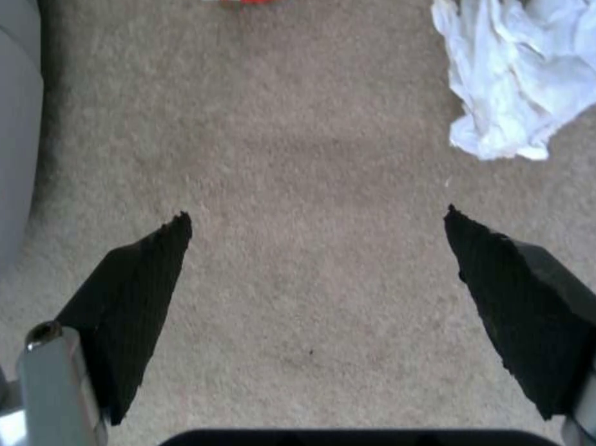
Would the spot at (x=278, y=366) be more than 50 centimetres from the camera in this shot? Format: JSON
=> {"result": false}
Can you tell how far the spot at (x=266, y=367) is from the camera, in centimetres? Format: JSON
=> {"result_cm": 29.8}
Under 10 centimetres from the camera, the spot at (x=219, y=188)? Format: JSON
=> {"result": false}
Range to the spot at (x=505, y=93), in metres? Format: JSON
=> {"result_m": 0.165}
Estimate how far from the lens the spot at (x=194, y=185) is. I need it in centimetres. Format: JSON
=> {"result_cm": 26.1}
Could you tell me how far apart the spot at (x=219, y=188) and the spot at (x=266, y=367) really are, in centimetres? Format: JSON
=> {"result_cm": 13.6}
